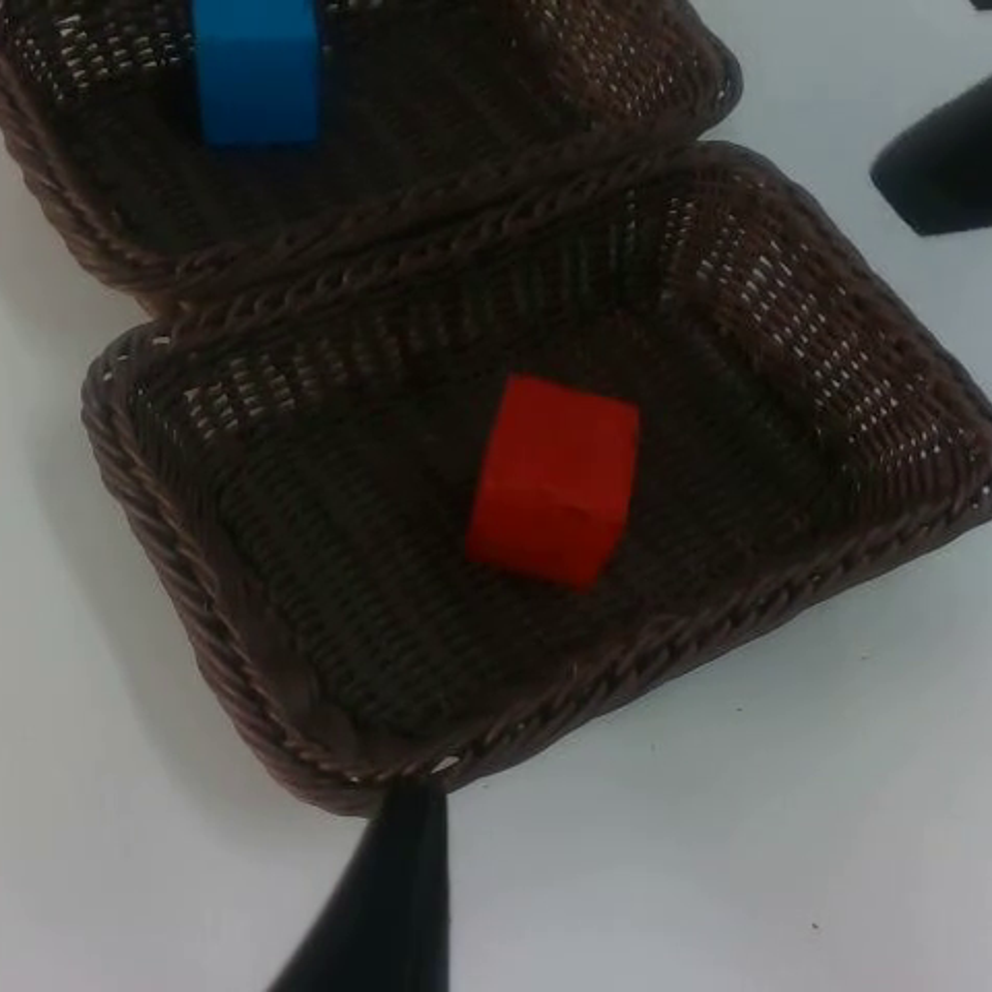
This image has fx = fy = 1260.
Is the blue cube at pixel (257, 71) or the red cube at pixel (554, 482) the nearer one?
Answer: The red cube.
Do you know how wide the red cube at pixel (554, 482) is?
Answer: 5.0 cm.
